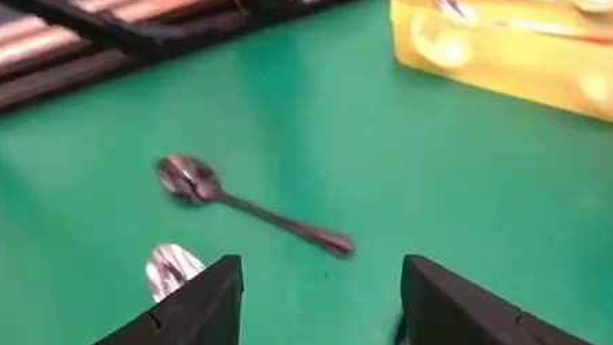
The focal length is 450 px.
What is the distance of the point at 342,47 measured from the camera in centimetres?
46.7

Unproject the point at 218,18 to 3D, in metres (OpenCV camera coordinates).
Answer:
(-0.098, -0.169, 0.497)

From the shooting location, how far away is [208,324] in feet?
0.225

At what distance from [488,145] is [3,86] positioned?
48.2cm

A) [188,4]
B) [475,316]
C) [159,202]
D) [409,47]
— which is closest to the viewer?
[475,316]

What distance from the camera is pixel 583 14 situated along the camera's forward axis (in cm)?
46.6

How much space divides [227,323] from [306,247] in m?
0.248

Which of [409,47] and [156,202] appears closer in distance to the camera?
[156,202]

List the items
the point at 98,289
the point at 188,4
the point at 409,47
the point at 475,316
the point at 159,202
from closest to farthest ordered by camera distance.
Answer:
the point at 475,316, the point at 98,289, the point at 159,202, the point at 409,47, the point at 188,4

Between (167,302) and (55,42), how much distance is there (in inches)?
20.22

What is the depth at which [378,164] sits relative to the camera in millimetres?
373

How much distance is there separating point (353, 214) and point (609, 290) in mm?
174

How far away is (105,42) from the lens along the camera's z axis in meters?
0.437

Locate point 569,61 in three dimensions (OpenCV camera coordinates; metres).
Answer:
(0.203, -0.086, 0.366)

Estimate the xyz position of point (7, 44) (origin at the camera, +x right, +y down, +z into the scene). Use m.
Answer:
(-0.345, -0.147, 0.497)

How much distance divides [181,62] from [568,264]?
0.394m

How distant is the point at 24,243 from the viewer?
34.6cm

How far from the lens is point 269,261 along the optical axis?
0.324 meters

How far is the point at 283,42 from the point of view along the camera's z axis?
481 millimetres

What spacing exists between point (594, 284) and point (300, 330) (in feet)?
0.643

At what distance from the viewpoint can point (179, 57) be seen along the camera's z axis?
479 mm

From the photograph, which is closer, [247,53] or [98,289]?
[98,289]

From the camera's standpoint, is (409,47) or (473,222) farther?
(409,47)
